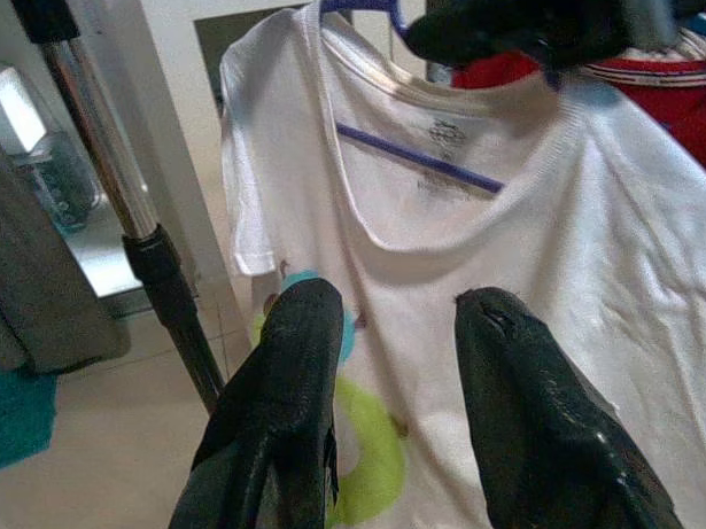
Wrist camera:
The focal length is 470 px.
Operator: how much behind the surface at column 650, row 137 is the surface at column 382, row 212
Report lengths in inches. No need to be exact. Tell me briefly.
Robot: 5 inches farther.
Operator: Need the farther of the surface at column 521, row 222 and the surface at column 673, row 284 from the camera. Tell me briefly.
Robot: The surface at column 521, row 222, I'd say.
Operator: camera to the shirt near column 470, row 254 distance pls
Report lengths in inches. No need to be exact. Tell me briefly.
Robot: Approximately 12 inches.
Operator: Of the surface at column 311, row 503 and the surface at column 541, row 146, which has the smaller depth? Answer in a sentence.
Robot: The surface at column 311, row 503 sits closer.
